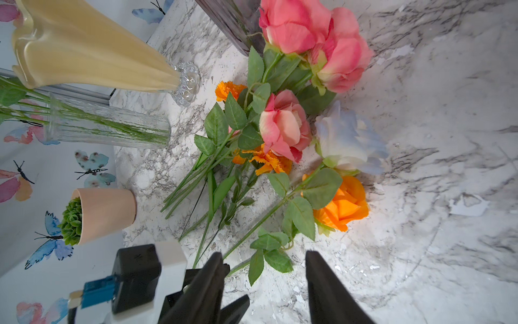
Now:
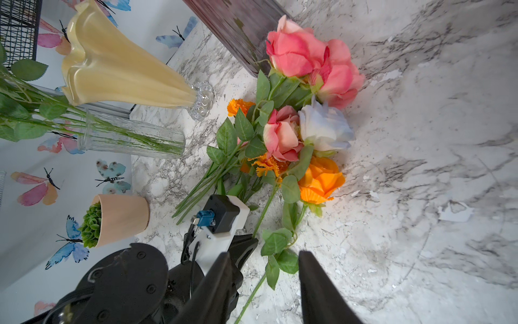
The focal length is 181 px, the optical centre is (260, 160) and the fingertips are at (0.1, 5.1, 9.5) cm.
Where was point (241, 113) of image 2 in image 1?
[232, 98]
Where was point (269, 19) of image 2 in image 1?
out of view
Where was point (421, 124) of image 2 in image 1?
[433, 108]
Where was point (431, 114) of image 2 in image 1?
[446, 96]
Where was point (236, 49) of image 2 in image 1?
[224, 22]
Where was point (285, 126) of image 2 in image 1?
[287, 116]
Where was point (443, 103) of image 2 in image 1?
[460, 83]
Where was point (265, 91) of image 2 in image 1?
[258, 71]
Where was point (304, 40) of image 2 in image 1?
[306, 7]
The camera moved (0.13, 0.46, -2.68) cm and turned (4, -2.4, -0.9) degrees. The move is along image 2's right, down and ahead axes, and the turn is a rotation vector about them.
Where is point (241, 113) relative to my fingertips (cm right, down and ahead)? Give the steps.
Match in image 1: (232, 98)
Lens distortion: small
With the camera's turn undone = (232, 98) rotated by (-4, 2.4, 0.9) degrees = (241, 112)
Disparity in y = 112 - 113 = -1 px, too small to triangulate
Estimated depth ~ 26.7 cm
Right of the camera ~ -2.7 cm
Down from the camera ~ -6.5 cm
Offset = (right, down, depth) - fingertips = (-2.7, -6.5, 26.7) - (0.1, 5.1, 9.5) = (-2.8, -11.6, 17.2) cm
Between the fingers? no
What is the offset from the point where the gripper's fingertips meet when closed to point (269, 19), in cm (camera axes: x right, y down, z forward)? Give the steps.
Match in image 1: out of view, so can't triangulate
Estimated depth ~ 24.0 cm
Right of the camera ~ 1.1 cm
Down from the camera ~ -17.5 cm
Offset = (right, down, depth) - fingertips = (1.1, -17.5, 24.0) - (0.1, 5.1, 9.5) = (1.0, -22.6, 14.5) cm
Between the fingers? no
